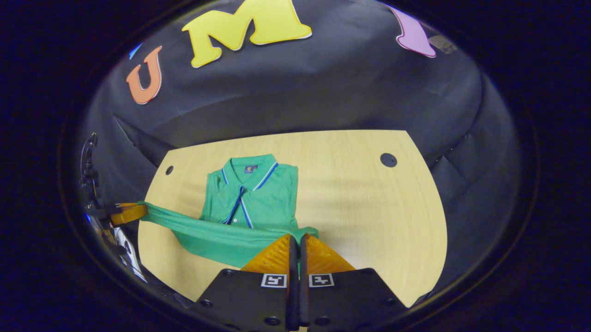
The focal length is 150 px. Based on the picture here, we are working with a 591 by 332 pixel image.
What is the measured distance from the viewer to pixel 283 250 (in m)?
0.105

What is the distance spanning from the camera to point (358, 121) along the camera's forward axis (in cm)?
44.1

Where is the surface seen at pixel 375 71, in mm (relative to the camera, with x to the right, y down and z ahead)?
(208, -297, 265)

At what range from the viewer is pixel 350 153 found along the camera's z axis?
0.419 m

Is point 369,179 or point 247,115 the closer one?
point 369,179

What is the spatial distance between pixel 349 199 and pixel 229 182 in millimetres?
329

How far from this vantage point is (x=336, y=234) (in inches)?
11.14

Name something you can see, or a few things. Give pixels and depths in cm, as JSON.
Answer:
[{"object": "collar", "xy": [249, 167], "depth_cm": 43.4}]

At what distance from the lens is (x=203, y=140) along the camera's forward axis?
0.534 meters

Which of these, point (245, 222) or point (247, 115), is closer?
point (245, 222)

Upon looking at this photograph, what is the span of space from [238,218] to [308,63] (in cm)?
47.4

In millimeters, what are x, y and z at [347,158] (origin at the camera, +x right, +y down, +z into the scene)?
(148, -38, 408)

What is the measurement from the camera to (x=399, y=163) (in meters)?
0.369

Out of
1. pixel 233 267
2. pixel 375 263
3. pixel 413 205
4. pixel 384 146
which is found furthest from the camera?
pixel 384 146

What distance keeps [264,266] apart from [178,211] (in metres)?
0.470

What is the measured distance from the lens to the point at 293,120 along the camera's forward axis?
1.501ft

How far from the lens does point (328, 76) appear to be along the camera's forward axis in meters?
0.306

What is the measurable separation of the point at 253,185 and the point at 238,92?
0.310m
